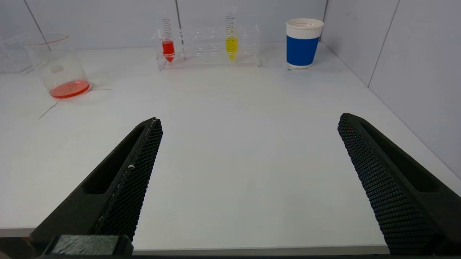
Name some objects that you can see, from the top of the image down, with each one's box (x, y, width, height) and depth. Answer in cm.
test tube: [225, 6, 13, 55], 52.9 cm
test tube: [162, 10, 13, 53], 53.0 cm
blue paper cup: [286, 18, 38, 51], 47.1 cm
clear test tube rack: [152, 25, 109, 46], 64.2 cm
clear plastic cup: [22, 33, 69, 65], 42.1 cm

